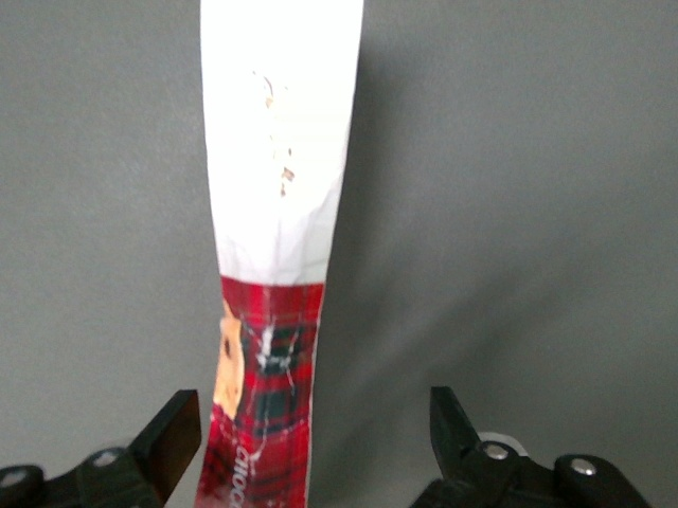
Checking: how far is the spot at pixel column 402, row 194 from my camera right now? Answer in a sentence.
The distance from the camera to the spot at pixel column 402, row 194 is 0.188 meters.

How far is the spot at pixel column 314, row 152 from where the picture was taken? Answer in a sentence.
The z-distance from the camera to the spot at pixel column 314, row 152 is 0.100 meters.

Tell me how far it is between the spot at pixel column 460, row 34 and the spot at pixel column 117, row 468. Reply in plain English.
Straight-line distance, the spot at pixel column 460, row 34 to the spot at pixel column 117, row 468: 0.199 meters.

How far is the spot at pixel column 499, row 18 from me, looking through this camera? Answer in a sentence.
The z-distance from the camera to the spot at pixel column 499, row 18 is 0.176 meters.

i need the depth for the spot at pixel column 117, row 468
Answer in a sentence.
In camera coordinates, the spot at pixel column 117, row 468 has a depth of 0.100 meters.

How far off is the spot at pixel column 117, row 289 from whoever took this picture? Answer in a sentence.
From the lens, the spot at pixel column 117, row 289 is about 0.195 meters away.

